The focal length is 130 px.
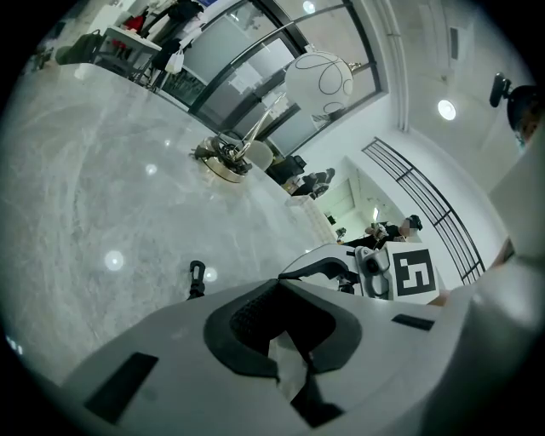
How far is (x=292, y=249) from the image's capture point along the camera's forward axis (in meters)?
0.35

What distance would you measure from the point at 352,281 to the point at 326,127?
12.642 feet

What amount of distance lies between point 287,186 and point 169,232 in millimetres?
3020

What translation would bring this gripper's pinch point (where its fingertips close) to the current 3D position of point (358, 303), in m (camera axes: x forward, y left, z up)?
(-0.056, -0.037, 0.007)

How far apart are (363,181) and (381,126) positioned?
187.7 centimetres

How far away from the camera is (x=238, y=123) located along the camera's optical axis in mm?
2384

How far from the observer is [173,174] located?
168 mm

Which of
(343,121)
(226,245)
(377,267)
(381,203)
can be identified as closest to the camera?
(377,267)

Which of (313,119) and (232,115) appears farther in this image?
(313,119)

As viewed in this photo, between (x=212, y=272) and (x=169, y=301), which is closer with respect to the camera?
(x=169, y=301)

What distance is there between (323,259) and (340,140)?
154.86 inches

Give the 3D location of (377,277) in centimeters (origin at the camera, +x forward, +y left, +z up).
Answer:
(12.5, -12.5, -7.4)

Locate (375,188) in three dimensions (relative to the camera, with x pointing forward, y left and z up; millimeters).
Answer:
(2943, -2730, 783)

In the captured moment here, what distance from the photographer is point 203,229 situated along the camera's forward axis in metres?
0.17

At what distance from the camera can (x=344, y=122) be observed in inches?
101.22

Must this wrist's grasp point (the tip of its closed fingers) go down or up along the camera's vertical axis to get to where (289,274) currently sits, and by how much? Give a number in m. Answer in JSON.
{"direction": "down", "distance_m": 0.021}

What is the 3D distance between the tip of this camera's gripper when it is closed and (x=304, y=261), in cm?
6.3

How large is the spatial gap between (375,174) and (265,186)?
375.1cm

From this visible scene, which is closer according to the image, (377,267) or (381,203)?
(377,267)

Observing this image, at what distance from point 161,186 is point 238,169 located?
0.17 m

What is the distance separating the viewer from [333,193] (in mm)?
4484

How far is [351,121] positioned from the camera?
2.56 metres

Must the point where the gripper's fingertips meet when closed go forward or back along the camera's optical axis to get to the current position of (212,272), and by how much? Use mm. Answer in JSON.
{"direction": "forward", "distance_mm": 32}

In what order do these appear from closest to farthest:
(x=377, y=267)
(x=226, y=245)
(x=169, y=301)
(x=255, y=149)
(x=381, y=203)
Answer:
(x=169, y=301), (x=377, y=267), (x=226, y=245), (x=255, y=149), (x=381, y=203)

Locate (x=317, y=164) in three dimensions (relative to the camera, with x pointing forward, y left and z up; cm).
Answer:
(348.4, -120.7, 152.6)

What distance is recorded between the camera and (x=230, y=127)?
2.39m

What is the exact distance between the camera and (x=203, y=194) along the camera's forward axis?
201 mm
